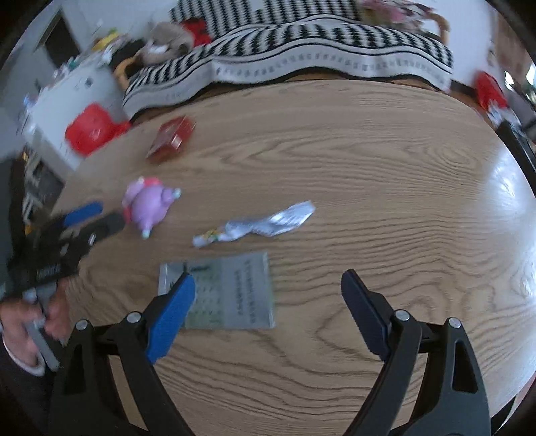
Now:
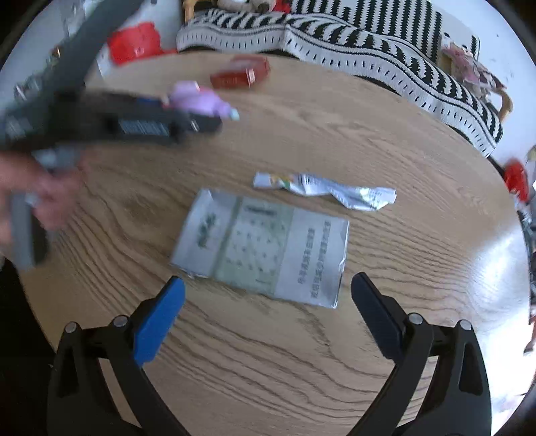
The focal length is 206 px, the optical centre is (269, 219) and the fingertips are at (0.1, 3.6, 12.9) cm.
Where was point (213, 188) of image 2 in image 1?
[168, 261]
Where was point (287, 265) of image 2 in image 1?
[227, 304]
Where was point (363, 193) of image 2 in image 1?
[278, 218]
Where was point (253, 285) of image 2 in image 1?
[209, 324]
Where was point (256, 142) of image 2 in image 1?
[193, 206]
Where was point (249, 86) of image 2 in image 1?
[177, 152]
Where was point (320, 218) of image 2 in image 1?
[242, 259]
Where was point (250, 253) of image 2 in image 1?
[201, 302]
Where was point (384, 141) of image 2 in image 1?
[307, 144]
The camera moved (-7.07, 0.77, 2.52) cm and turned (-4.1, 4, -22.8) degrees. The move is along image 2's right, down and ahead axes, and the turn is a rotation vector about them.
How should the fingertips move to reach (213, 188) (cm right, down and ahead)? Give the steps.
Same point in image 1: (168, 261)
Lens distortion: too large to triangulate
Depth ≈ 15.4 cm
Right of the camera = (x - centre x) × depth / focal length = (213 - 269) × 15.4 / 206 = -4.2 cm
Down from the camera = (y - centre y) × depth / focal length = (188 - 219) × 15.4 / 206 = -2.3 cm
Offset = (right, down, depth) - fingertips = (-4.2, -2.3, 15.4) - (0.1, 3.6, 12.9) = (-4.3, -5.9, 2.5) cm
Between the fingers? no
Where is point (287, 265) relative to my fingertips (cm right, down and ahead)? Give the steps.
Same point in image 1: (227, 304)
Lens distortion: small
Corrected for the turn = (227, 304) rotated by (4.1, -4, 22.8) degrees = (186, 264)
Shift in x = 186 - 287 = -101 px
Pixels from centre = 186 - 269 = -83 px
Depth = (focal length × move right - pixels from centre × move ahead) / shift = (206 × (-7.07) - (-83) × 2.52) / (-101) = (-1456.42 - (-209.16)) / (-101) = -1247.26 / (-101) = 12.3 cm
Right of the camera = (x - centre x) × depth / focal length = (287 - 269) × 12.3 / 206 = 1.1 cm
Down from the camera = (y - centre y) × depth / focal length = (265 - 219) × 12.3 / 206 = 2.7 cm
Offset = (right, down, depth) - fingertips = (1.1, 2.7, 12.3) - (0.1, 3.6, 12.9) = (1.0, -0.9, -0.6) cm
Between the fingers? yes
